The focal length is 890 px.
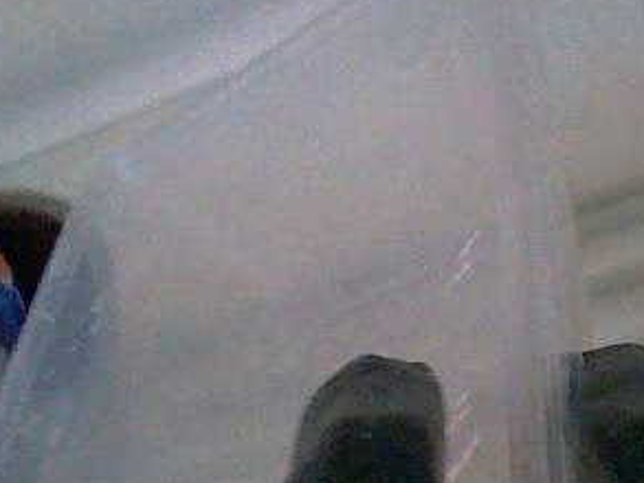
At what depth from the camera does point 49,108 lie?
1.146ft

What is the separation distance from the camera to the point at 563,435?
0.090 meters

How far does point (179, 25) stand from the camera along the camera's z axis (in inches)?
12.59

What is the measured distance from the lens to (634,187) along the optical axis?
0.359m

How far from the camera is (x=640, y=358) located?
0.295 ft

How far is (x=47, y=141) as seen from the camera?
36.0cm

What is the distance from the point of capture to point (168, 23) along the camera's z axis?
32.1 cm

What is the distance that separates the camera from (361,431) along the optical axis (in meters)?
0.075

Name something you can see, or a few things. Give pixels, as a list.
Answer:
- clear plastic rectangular container (335, 315)
